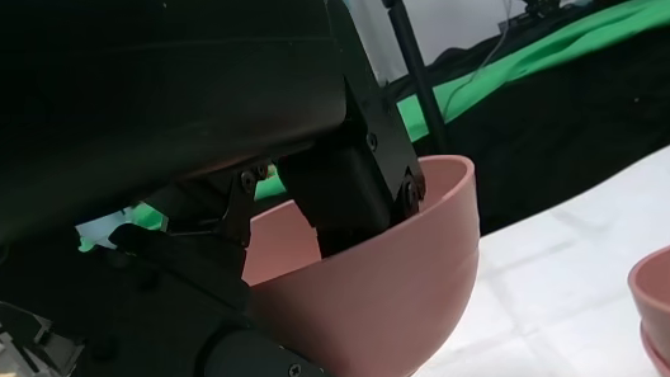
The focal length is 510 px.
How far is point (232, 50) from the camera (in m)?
0.071
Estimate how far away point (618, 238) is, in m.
0.370
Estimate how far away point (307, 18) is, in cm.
8.2
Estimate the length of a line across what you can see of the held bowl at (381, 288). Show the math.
Real size ~ 6.5 cm
Opposite edges: (265, 320), (479, 252)
Apparent size = sqrt((479 - 265)**2 + (320 - 252)**2) = 225 px
